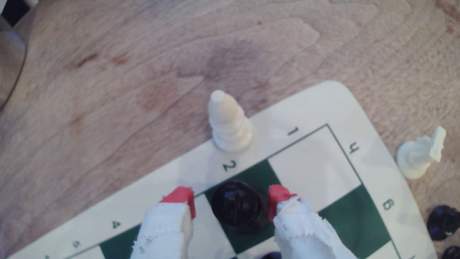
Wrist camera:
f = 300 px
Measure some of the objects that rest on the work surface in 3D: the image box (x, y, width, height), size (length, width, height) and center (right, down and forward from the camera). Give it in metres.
1. white chess knight: [396, 126, 50, 53], [0.019, 0.017, 0.036], [0.095, 0.012, 0.121] m
2. white chess knight: [208, 90, 45, 62], [0.018, 0.014, 0.044], [0.000, -0.001, 0.137] m

